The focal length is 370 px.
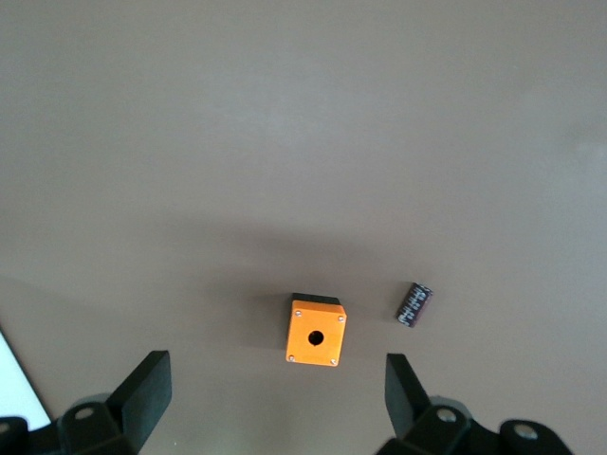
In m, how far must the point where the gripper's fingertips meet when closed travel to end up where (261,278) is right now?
0.381

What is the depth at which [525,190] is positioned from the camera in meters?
0.543

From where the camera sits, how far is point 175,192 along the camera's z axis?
51.1 centimetres

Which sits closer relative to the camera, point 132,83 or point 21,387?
point 132,83

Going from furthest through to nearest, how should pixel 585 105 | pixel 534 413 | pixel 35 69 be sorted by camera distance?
pixel 534 413 > pixel 585 105 > pixel 35 69

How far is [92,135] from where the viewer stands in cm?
49.1

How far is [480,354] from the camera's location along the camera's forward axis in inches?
23.03

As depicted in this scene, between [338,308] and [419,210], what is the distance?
18.6 centimetres

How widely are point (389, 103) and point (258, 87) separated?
0.595 feet

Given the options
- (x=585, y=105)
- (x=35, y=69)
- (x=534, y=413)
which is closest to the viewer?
(x=35, y=69)

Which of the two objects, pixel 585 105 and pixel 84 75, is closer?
pixel 84 75

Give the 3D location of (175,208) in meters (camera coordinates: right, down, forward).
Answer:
(-0.183, -0.029, 0.515)

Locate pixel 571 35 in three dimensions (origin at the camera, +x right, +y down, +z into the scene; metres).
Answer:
(0.371, -0.271, 0.509)

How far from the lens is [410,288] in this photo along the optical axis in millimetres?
558

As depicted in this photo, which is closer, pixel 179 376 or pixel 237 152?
pixel 237 152

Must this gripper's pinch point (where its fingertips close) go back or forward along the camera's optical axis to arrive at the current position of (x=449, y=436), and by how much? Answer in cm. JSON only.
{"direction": "back", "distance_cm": 6.8}

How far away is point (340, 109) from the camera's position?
1.661ft

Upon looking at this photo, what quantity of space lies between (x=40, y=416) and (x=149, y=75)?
0.529 meters

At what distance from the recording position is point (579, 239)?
0.562 m

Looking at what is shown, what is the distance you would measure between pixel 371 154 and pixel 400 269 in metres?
0.176

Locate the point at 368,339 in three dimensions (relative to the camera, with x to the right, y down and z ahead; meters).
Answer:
(0.097, 0.172, 0.568)

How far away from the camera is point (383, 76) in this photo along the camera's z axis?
50.2 cm

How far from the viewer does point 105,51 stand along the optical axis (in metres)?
0.475

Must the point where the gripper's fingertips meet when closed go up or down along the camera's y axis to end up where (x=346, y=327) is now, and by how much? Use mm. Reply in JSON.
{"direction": "down", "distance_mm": 91}

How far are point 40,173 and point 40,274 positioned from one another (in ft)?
0.469

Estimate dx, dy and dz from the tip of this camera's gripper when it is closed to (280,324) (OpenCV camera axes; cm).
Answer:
(-2.8, 8.5, 39.1)

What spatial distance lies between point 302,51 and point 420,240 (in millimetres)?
315
